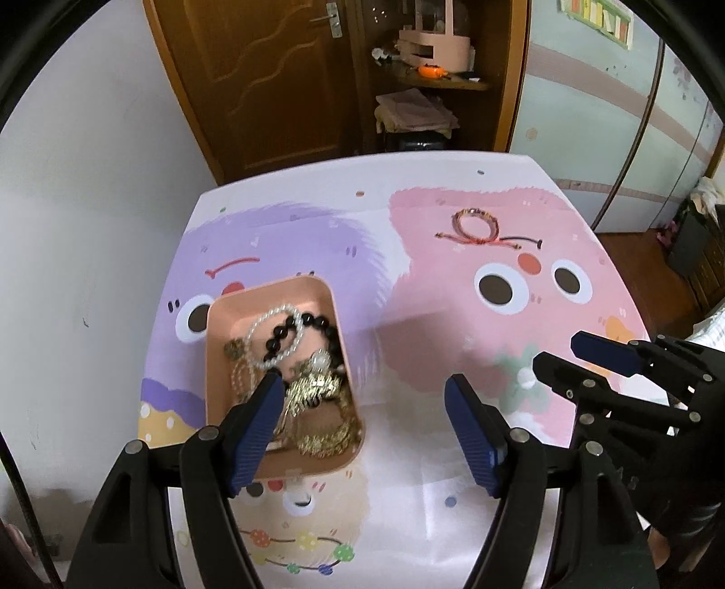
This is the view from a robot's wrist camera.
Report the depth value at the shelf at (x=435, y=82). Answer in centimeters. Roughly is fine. Approximately 59 cm
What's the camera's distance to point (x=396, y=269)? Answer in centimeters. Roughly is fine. Approximately 31 cm
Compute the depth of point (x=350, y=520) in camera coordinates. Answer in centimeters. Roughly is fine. Approximately 18 cm
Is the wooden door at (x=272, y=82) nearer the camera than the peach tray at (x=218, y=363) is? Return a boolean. False
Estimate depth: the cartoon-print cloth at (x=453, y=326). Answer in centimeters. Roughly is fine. Approximately 27 cm
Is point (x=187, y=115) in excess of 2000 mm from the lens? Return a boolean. False
